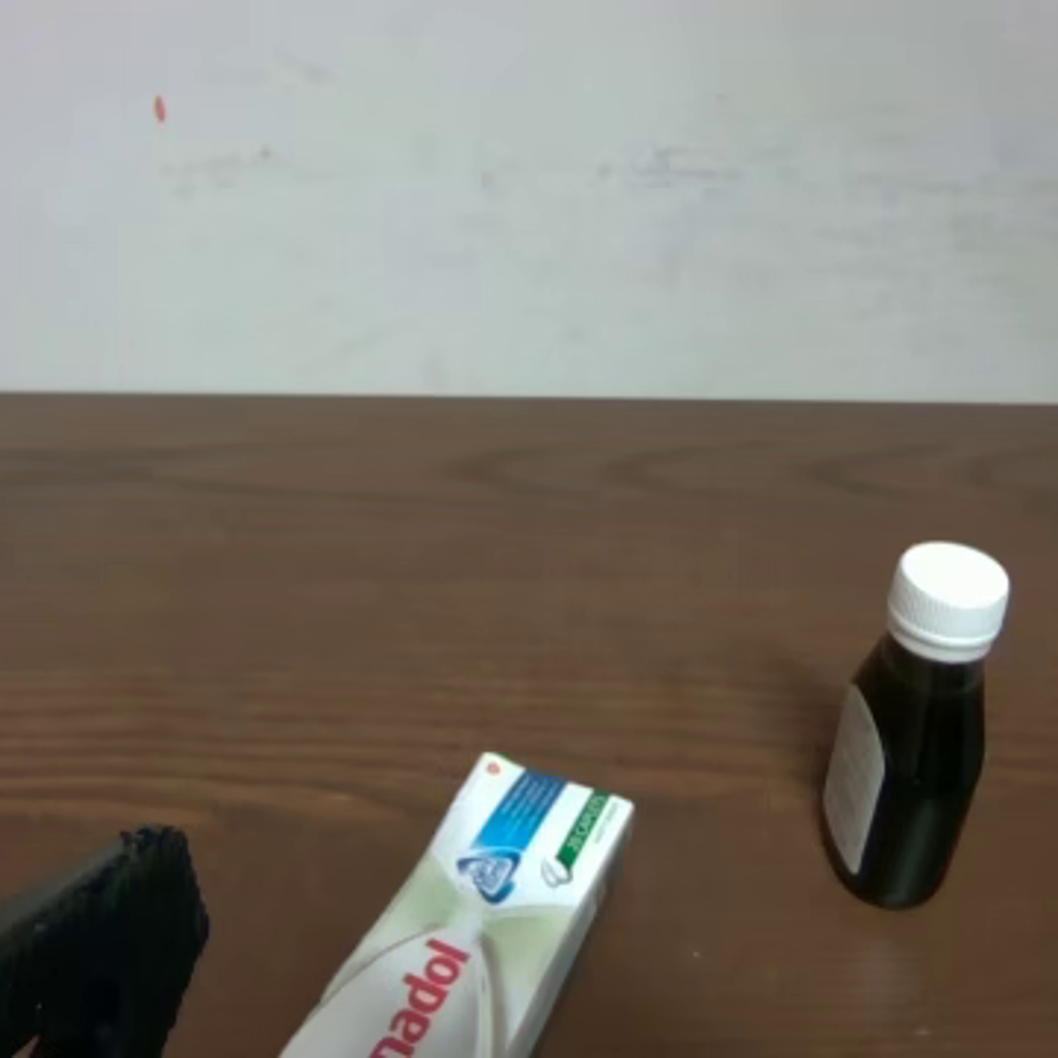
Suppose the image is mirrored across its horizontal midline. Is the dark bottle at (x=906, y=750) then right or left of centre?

right

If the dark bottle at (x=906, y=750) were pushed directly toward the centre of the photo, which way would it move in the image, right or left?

left

